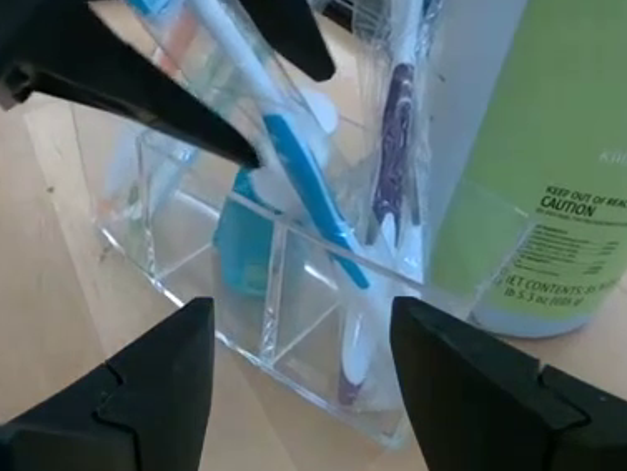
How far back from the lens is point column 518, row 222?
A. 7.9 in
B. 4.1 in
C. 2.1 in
A
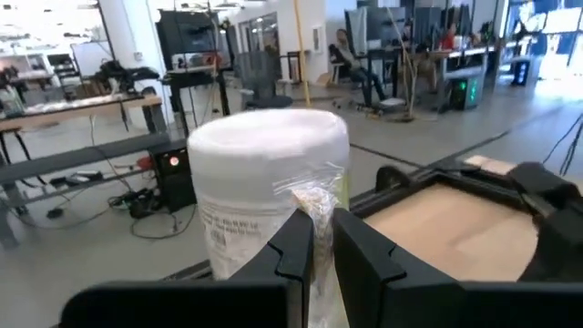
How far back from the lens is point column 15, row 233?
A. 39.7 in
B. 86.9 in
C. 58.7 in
B
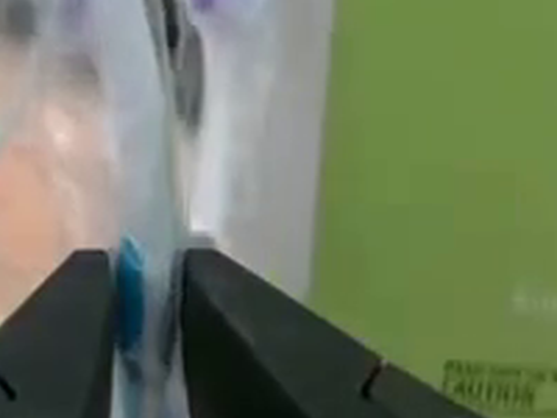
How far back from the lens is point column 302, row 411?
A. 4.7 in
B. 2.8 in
B
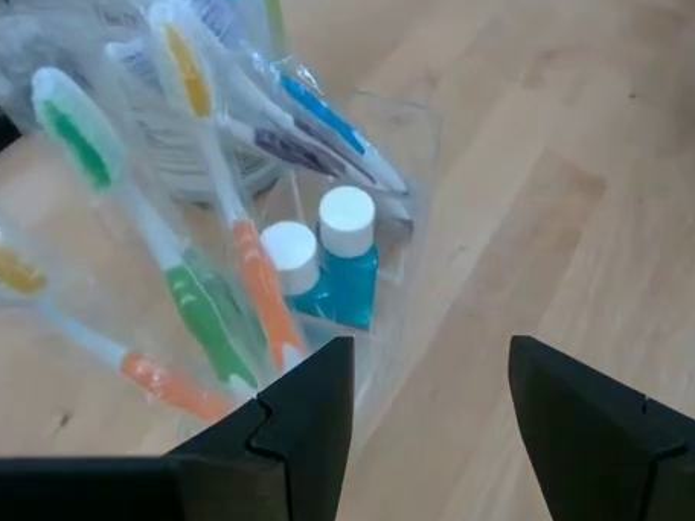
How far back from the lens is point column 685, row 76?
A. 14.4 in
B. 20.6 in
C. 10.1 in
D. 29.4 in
A
